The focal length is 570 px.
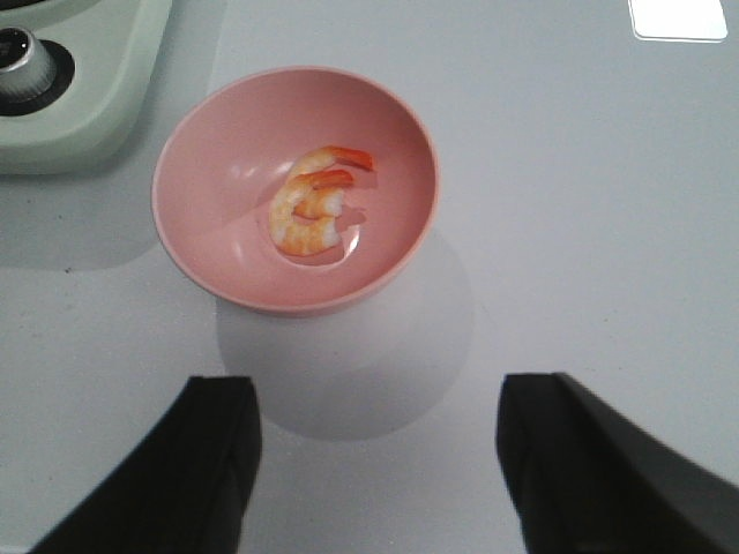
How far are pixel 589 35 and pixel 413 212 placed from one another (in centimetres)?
20.8

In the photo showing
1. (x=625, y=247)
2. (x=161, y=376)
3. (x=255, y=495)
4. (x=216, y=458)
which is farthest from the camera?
(x=625, y=247)

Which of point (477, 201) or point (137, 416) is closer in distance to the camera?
point (137, 416)

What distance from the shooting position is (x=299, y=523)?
10.33 inches

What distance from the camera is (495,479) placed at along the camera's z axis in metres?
0.27

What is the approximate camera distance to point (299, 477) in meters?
0.27

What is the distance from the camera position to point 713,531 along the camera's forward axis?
0.07 meters

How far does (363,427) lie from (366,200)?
4.77 inches

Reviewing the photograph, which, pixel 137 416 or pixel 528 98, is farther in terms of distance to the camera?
pixel 528 98

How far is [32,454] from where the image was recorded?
0.910ft

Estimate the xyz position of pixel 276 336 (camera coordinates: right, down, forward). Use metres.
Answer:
(-0.047, 0.039, 0.301)

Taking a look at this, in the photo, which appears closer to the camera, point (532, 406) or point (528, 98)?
point (532, 406)

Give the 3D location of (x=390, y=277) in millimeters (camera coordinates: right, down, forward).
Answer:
(11, 6, 248)

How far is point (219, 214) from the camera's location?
30.4 centimetres

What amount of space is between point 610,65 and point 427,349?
0.23 meters

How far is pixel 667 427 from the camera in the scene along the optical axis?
0.28 meters

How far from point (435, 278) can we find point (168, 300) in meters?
0.15

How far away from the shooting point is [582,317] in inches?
11.87

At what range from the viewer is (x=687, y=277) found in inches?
12.22

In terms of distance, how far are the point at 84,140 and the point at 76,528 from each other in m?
0.26

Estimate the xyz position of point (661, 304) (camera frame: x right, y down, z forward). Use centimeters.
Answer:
(15.7, 2.1, 30.4)

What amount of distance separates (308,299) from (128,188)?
136mm

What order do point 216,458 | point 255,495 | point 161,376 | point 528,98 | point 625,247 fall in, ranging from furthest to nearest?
point 528,98 → point 625,247 → point 161,376 → point 255,495 → point 216,458
